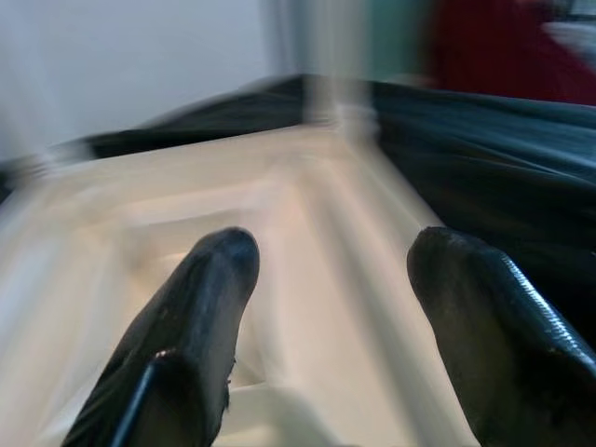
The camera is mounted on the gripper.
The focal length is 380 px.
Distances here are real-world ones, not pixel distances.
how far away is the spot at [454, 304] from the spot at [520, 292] Straight line: 1.6 cm.
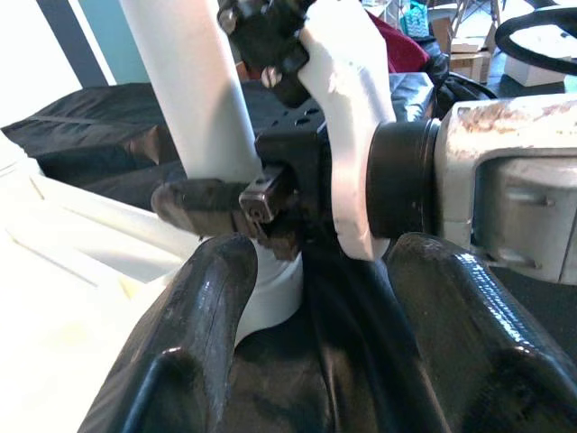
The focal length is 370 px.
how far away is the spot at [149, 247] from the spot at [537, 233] Straight line: 22.1 cm.
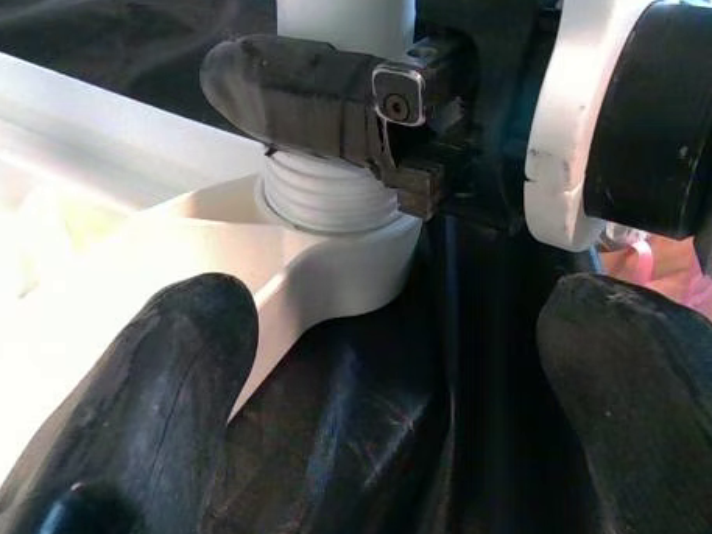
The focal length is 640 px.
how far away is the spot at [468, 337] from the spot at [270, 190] Straight line: 7.6 cm.
